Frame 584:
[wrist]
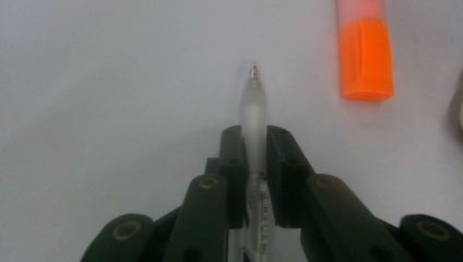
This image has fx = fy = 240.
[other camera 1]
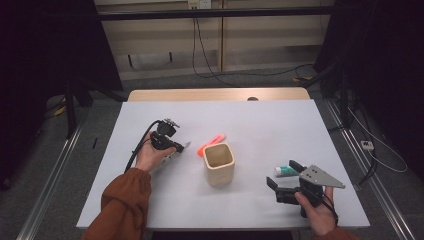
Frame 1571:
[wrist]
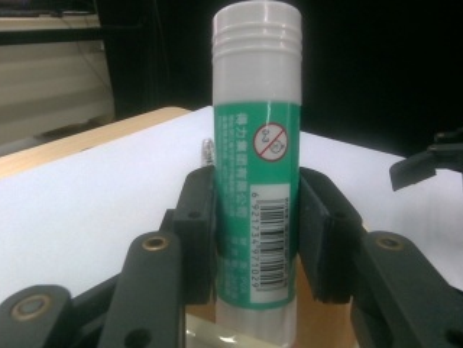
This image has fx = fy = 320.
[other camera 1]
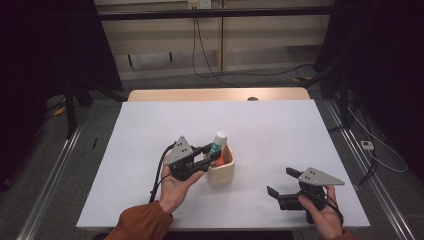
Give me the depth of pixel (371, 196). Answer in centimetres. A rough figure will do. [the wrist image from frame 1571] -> Looking through the camera, pixel (371, 196) is about 37 centimeters away.
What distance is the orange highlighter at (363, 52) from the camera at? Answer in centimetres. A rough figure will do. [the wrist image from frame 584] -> By my estimate, the orange highlighter at (363, 52) is 12 centimeters from the camera.
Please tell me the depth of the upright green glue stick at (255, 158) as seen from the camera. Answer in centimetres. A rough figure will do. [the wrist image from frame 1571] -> By my estimate, the upright green glue stick at (255, 158) is 9 centimeters from the camera.
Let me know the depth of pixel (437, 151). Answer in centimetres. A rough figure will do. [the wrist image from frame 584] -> The range from the camera to pixel (437, 151) is 13 centimeters.
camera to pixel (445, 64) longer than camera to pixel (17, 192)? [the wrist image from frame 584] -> yes
